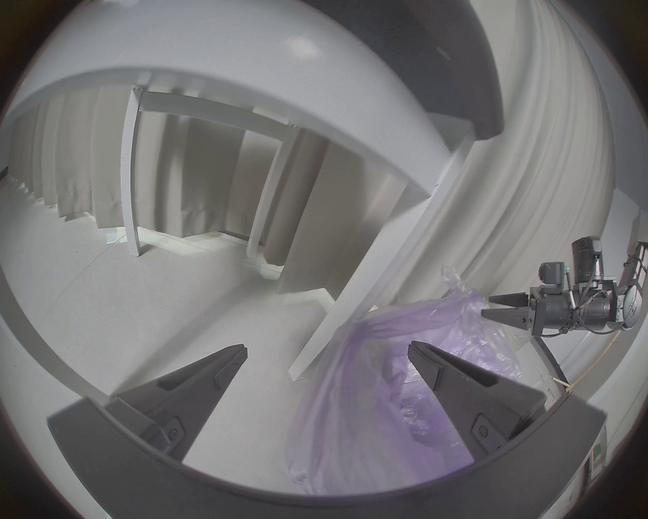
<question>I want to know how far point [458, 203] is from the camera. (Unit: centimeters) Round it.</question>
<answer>35</answer>
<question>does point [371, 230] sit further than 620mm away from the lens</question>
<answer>No</answer>
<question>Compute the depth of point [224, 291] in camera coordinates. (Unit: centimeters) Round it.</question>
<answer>39</answer>
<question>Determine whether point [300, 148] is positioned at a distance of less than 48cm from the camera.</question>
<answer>Yes</answer>
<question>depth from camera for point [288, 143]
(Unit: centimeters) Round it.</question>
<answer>35</answer>
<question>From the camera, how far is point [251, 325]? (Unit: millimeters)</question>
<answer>350</answer>
